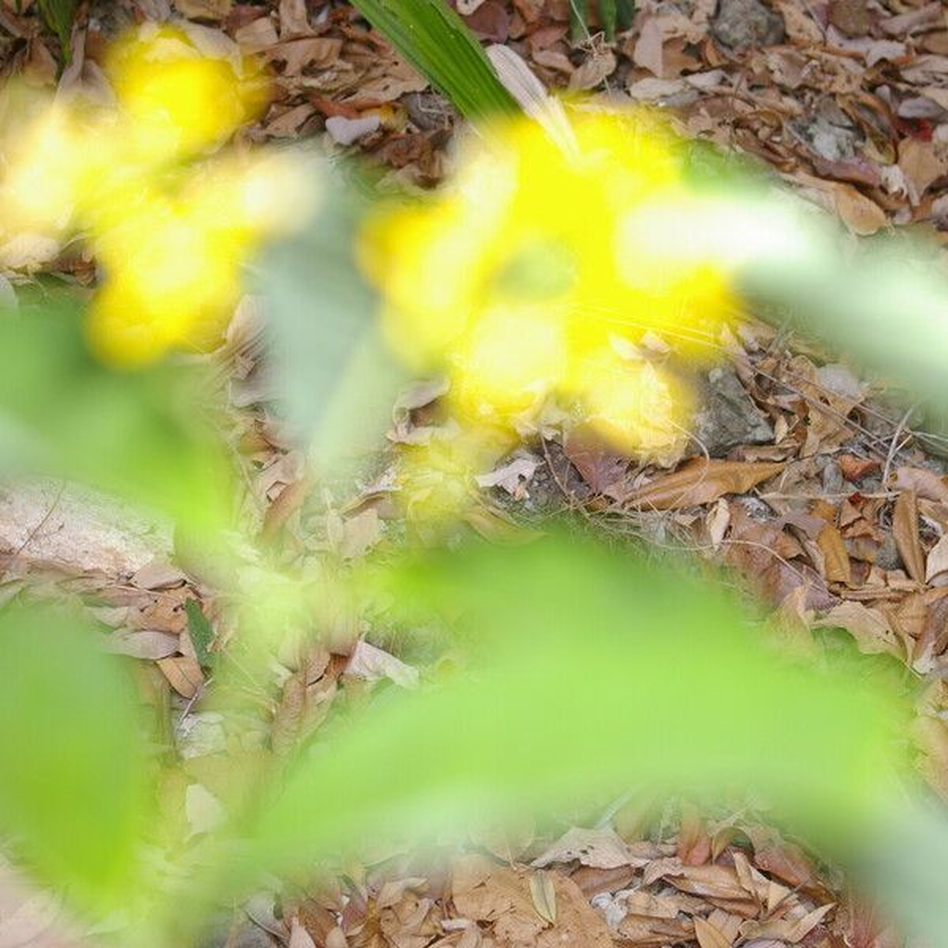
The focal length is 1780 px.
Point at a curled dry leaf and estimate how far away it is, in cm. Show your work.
Location: (702, 484)
Edge pixels: (628, 500), (782, 465)
Size in pixels = sqrt((782 - 628)**2 + (500 - 465)**2) = 158 px
Real size ~ 7.1 cm
Distance from the camera = focal length * real size / size in pixels = 1780 * 7.1 / 158 = 80.0 cm
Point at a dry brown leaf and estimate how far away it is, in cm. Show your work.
Location: (520, 907)
Edge pixels: (452, 882), (610, 937)
Size in pixels = sqrt((610 - 452)**2 + (937 - 882)**2) = 167 px
Real size ~ 6.4 cm
Distance from the camera = focal length * real size / size in pixels = 1780 * 6.4 / 167 = 68.2 cm
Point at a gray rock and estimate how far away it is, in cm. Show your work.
Location: (729, 416)
Edge pixels: (716, 367), (737, 446)
Size in pixels = sqrt((737 - 716)**2 + (446 - 367)**2) = 82 px
Real size ~ 3.8 cm
Distance from the camera = focal length * real size / size in pixels = 1780 * 3.8 / 82 = 82.5 cm
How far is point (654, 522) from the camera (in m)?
0.769
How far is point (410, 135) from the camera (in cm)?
94.8
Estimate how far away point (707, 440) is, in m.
0.820
